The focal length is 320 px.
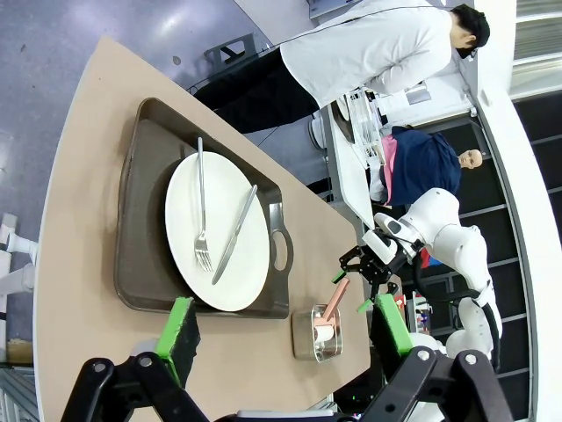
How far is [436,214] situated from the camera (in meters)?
0.660

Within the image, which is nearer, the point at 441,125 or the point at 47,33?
the point at 47,33

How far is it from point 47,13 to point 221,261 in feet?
4.904

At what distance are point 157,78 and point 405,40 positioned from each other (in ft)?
3.132

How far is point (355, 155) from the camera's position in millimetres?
1761

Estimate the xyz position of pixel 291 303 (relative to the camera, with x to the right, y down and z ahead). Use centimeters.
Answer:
(2.5, 19.3, 68.6)

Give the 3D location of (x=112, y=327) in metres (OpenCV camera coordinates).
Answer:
(-0.187, 0.124, 0.307)

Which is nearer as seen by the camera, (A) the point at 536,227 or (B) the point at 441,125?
(A) the point at 536,227

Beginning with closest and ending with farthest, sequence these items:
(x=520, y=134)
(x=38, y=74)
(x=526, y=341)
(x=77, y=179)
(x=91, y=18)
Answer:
(x=77, y=179), (x=38, y=74), (x=91, y=18), (x=526, y=341), (x=520, y=134)

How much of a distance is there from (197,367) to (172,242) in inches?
6.99

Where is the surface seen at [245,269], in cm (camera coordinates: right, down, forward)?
(-6.0, 9.1, 53.6)

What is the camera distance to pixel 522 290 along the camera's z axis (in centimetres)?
349.4

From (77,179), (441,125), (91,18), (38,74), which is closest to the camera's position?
(77,179)

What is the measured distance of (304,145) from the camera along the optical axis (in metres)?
3.372

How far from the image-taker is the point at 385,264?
0.632 m

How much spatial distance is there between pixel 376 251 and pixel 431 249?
16.7 centimetres

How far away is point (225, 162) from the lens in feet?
1.771

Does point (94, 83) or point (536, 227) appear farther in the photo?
point (536, 227)

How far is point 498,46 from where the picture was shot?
293.6 centimetres

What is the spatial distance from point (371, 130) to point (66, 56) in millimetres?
1714

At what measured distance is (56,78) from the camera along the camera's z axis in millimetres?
1034

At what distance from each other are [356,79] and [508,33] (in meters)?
3.348

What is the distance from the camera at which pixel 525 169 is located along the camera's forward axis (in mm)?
3555
